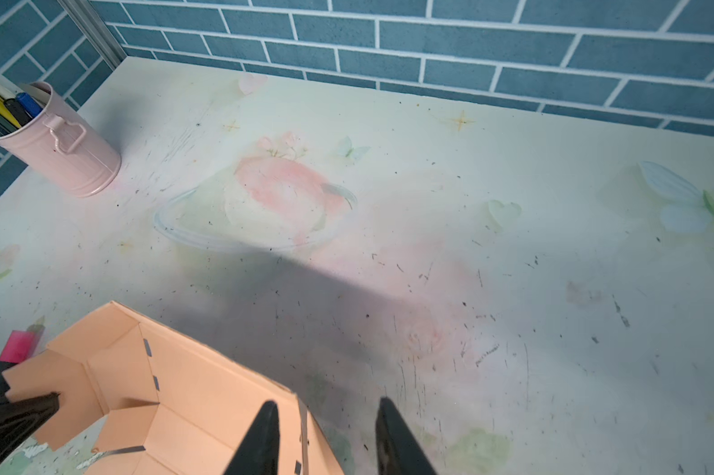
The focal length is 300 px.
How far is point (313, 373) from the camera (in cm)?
30.1
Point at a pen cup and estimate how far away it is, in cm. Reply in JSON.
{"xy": [55, 143], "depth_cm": 39.5}
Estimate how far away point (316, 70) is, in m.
0.499
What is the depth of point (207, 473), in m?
0.275
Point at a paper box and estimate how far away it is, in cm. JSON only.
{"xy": [118, 353], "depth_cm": 23.4}
